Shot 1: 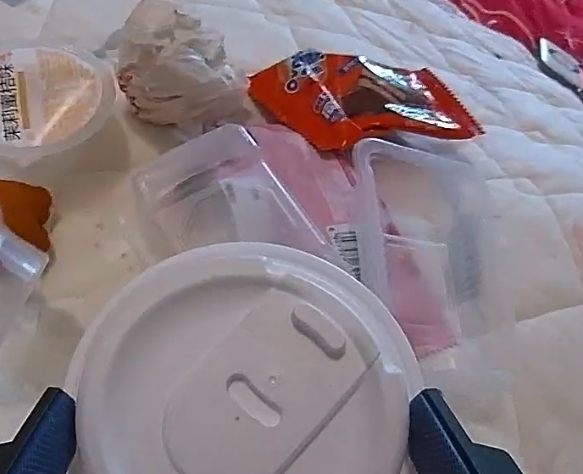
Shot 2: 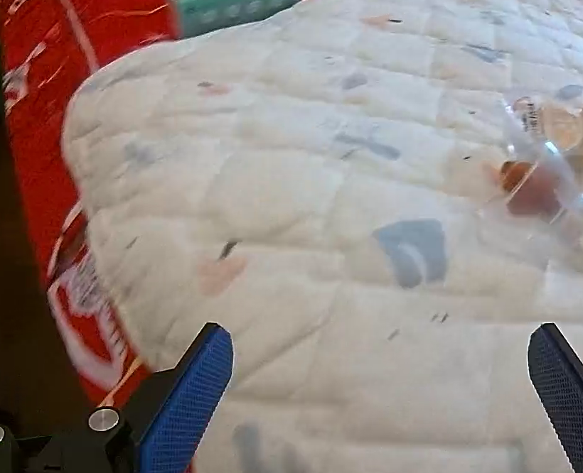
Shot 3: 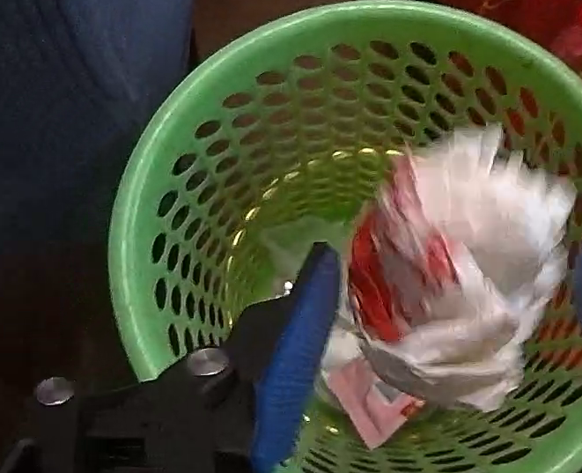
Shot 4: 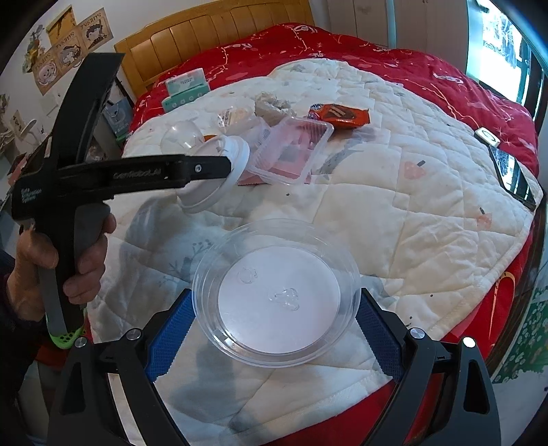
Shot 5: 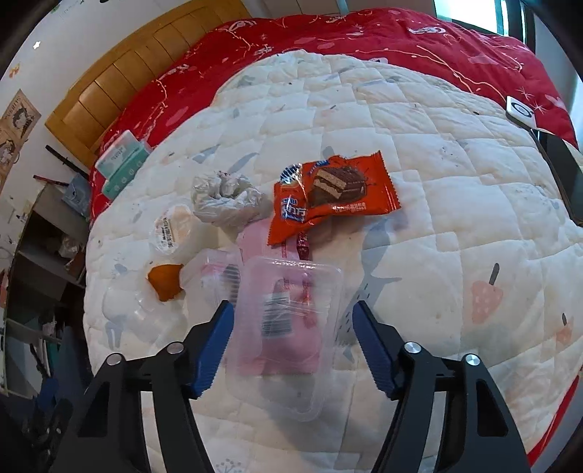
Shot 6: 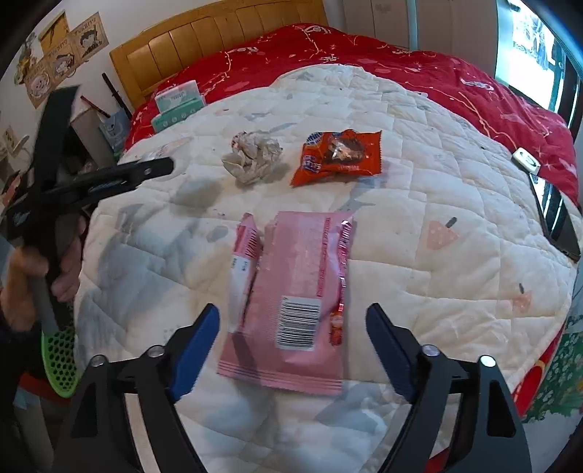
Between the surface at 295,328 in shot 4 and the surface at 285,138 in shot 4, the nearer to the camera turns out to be the surface at 295,328 in shot 4.
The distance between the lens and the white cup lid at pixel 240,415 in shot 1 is 0.110 m.
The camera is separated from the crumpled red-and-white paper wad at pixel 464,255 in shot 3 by 0.129 m.
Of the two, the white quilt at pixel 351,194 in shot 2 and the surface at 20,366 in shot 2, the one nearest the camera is the white quilt at pixel 351,194 in shot 2.
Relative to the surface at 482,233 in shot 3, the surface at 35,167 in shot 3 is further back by 0.129 m.
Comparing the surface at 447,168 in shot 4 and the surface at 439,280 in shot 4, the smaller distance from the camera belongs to the surface at 439,280 in shot 4.
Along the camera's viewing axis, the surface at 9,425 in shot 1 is 0.125 m out.
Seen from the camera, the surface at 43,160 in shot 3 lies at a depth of 0.254 m.
